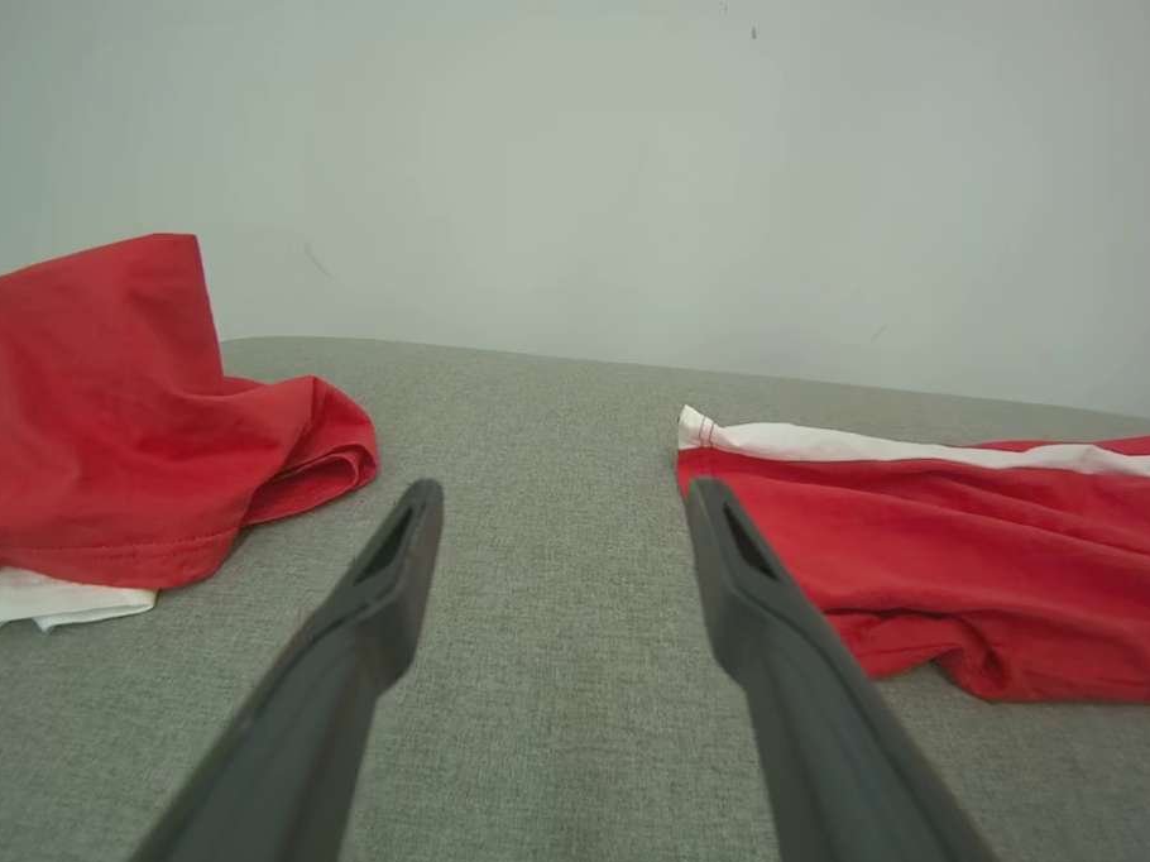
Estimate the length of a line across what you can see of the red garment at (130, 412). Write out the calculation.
Physical span ~ 12.6 cm
Edges: (123, 241), (139, 586)
Span in the image = sqrt((139 - 123)**2 + (586 - 241)**2) = 345 px
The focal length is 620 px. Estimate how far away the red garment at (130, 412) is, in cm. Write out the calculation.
Depth = focal length * physical span / span in the image = 620 * 12.6 / 345 = 22.6 cm
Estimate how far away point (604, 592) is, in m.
0.228
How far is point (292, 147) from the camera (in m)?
0.535
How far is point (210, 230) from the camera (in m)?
0.572
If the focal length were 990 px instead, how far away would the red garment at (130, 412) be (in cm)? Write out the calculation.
Depth = focal length * physical span / span in the image = 990 * 12.6 / 345 = 36.2 cm
